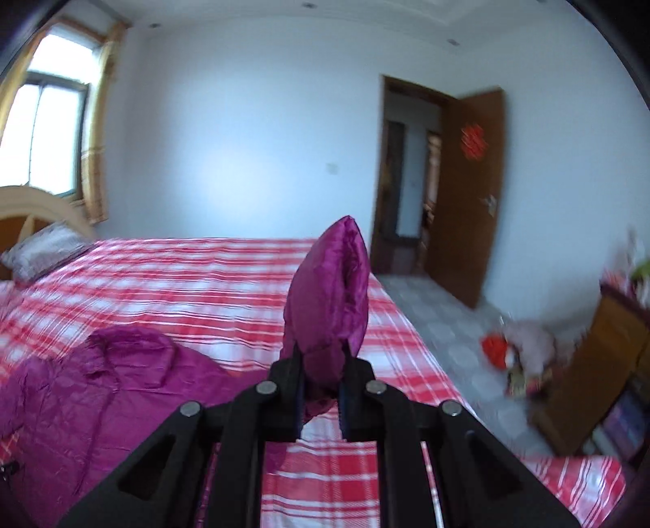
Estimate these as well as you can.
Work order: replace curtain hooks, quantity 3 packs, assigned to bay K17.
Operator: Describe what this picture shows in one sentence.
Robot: A black two-fingered gripper holds part of a purple garment above a bed in a bedroom with pale walls, a window and a doorway.
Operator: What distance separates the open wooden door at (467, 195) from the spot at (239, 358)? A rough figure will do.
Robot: 2210 millimeters.
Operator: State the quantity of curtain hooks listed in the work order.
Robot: 3 packs
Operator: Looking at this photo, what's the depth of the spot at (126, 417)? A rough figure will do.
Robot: 245 millimeters.
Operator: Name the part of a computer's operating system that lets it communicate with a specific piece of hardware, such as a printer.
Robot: A device driver
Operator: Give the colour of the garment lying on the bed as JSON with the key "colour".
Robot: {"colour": "purple"}
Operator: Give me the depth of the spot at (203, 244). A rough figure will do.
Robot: 1147 millimeters.
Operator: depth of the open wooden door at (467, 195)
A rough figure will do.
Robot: 1832 millimeters.
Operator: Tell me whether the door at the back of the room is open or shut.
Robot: Open
